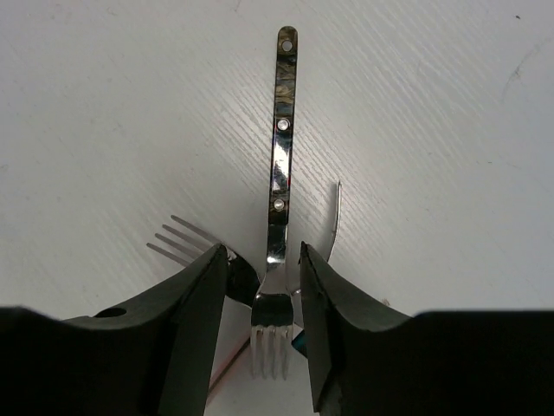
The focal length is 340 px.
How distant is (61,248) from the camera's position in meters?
0.210

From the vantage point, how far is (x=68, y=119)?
0.672 feet

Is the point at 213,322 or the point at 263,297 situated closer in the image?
the point at 213,322

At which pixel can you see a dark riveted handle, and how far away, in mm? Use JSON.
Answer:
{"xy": [281, 139], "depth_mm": 199}

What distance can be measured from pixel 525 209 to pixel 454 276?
60 mm

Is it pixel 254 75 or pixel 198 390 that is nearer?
pixel 198 390

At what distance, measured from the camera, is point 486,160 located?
205 mm

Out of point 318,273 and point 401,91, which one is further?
point 401,91

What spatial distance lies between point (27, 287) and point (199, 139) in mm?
144

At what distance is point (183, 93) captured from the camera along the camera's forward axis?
203 mm

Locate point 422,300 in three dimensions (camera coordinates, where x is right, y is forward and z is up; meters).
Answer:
(0.091, 0.210, -0.054)

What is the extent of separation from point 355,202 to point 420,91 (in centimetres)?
7.7

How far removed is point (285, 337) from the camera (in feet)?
0.647

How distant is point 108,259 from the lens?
210 millimetres

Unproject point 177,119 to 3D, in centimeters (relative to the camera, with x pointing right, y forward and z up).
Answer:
(-6.1, 20.4, 5.7)

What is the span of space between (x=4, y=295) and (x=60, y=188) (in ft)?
0.255

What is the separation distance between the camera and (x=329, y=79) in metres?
0.202

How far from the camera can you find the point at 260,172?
0.206 metres
